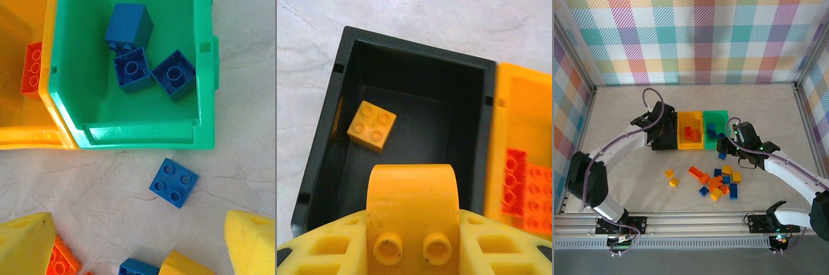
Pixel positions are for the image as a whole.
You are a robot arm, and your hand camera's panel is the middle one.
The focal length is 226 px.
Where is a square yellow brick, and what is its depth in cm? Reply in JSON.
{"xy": [372, 126], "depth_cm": 19.2}
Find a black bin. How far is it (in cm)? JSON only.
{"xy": [414, 54], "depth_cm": 16.9}
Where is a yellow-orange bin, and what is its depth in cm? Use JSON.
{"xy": [551, 103], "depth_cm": 20.3}
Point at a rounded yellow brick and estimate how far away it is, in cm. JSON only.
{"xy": [412, 191], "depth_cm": 7.5}
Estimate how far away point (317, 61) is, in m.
0.236
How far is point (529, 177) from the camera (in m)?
0.220
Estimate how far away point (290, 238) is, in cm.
20.1
